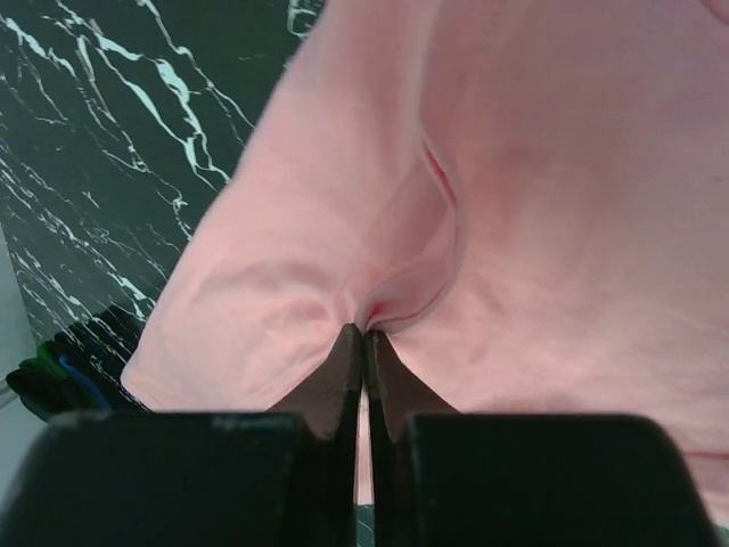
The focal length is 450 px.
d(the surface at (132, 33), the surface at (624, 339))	9 inches
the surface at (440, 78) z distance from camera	5 inches
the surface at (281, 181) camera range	7 inches
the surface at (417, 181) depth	6 inches
